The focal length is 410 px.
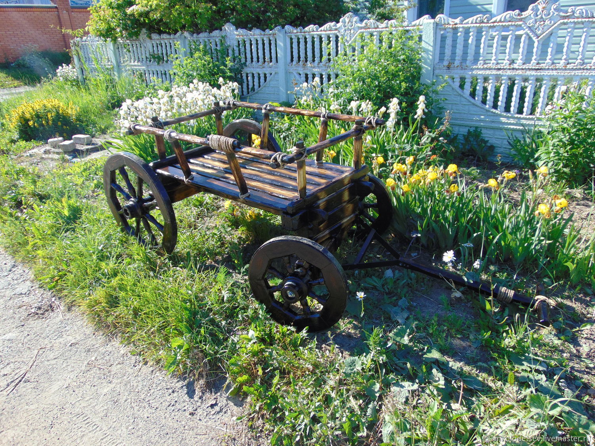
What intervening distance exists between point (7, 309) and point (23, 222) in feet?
4.44

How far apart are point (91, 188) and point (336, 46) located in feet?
13.8

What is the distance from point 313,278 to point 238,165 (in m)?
0.81

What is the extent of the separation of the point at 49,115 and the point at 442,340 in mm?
7187

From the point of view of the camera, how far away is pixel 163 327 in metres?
2.62

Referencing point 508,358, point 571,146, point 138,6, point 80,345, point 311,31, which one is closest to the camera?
point 508,358

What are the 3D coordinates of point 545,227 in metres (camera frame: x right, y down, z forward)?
(1.63, 0.03, 2.69)

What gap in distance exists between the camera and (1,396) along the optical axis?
231cm

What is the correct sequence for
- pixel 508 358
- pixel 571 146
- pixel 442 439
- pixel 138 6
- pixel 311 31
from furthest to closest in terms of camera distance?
1. pixel 138 6
2. pixel 311 31
3. pixel 571 146
4. pixel 508 358
5. pixel 442 439

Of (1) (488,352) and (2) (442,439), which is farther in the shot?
(1) (488,352)

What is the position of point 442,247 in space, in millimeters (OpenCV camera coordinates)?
(1062, 177, 2996)

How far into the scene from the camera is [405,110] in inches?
201

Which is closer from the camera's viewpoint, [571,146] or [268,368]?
[268,368]

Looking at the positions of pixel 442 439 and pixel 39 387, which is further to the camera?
pixel 39 387

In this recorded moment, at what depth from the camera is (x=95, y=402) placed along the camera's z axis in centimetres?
223

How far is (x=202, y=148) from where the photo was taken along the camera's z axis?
11.5 feet

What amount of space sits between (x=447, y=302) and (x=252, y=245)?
1.58m

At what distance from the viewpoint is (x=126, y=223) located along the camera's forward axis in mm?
3453

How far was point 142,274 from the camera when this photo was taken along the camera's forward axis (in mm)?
3012

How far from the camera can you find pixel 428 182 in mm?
3178

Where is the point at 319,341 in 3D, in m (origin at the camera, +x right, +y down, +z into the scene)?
(0.13, 0.71, 2.43)

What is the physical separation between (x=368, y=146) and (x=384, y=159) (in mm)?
222

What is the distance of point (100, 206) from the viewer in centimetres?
416
